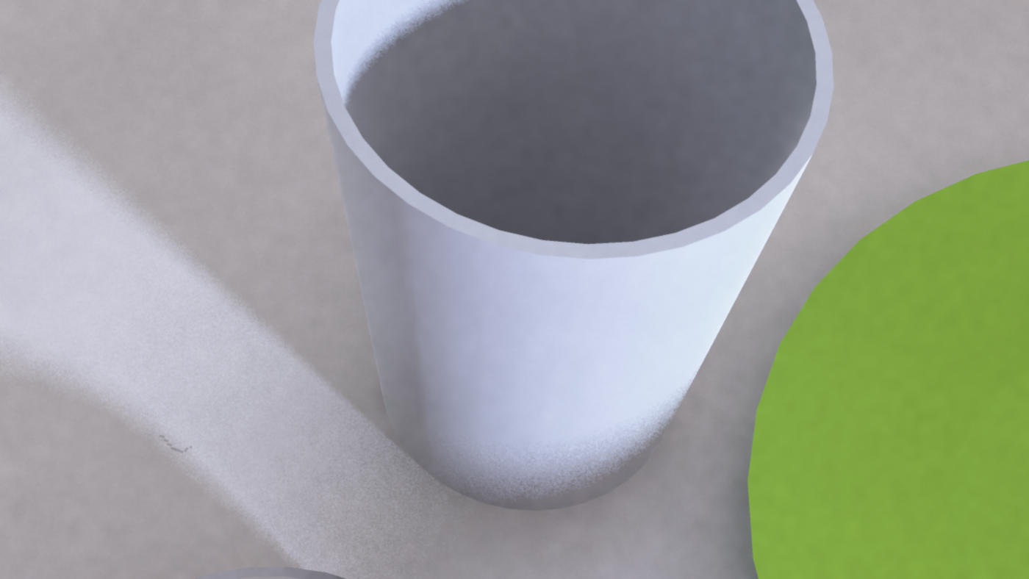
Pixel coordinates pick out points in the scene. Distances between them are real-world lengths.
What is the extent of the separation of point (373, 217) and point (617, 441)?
0.081m

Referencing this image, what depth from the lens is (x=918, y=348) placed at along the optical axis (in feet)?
1.463

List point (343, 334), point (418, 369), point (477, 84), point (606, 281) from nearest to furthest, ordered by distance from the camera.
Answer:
point (606, 281) < point (418, 369) < point (477, 84) < point (343, 334)

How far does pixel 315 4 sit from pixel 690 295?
185 mm

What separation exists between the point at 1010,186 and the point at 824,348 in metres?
0.065

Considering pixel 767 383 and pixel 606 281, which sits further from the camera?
pixel 767 383

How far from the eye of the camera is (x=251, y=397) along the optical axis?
17.31 inches

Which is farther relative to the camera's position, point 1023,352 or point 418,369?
point 1023,352

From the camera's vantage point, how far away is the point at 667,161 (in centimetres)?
42.1

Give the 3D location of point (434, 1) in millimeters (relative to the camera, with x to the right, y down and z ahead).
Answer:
(-15, -55, 392)

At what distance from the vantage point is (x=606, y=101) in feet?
1.380

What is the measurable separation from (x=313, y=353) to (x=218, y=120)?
0.227 feet

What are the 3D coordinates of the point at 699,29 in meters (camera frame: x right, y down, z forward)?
(0.036, -0.050, 0.395)

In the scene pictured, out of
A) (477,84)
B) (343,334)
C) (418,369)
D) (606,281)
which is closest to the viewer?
(606,281)

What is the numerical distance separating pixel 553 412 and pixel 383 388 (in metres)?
0.054

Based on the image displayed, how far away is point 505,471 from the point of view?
412 mm

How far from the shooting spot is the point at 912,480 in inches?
16.96

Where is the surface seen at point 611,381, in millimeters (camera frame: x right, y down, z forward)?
(18, 17, 376)

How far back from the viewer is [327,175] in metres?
0.475

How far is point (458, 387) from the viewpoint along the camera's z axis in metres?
0.385

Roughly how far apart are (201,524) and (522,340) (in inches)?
3.88

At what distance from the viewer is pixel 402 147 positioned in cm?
41.1

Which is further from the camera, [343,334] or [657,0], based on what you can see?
[343,334]
